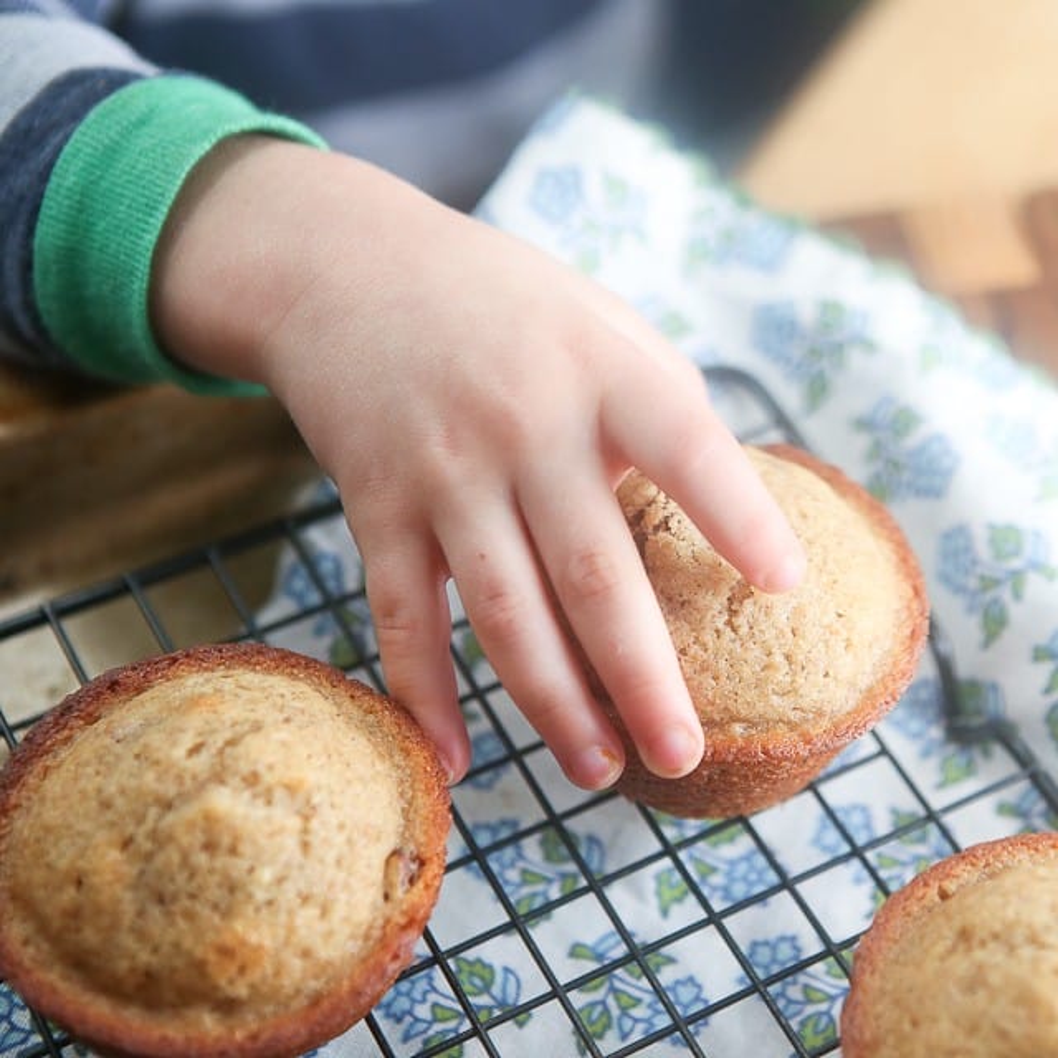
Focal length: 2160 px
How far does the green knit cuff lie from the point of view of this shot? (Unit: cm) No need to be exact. 39 centimeters
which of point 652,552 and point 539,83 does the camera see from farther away point 539,83
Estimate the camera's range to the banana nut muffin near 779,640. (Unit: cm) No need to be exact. 36 centimeters
